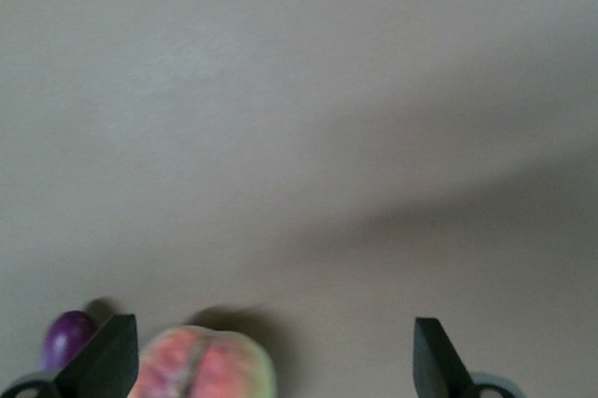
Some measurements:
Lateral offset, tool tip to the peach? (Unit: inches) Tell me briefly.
Approximately 1.8 inches left.
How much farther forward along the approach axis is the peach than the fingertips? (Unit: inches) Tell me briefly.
Around 2.9 inches to go.
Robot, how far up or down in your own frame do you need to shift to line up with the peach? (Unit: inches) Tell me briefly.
Estimate: 2.8 inches down.
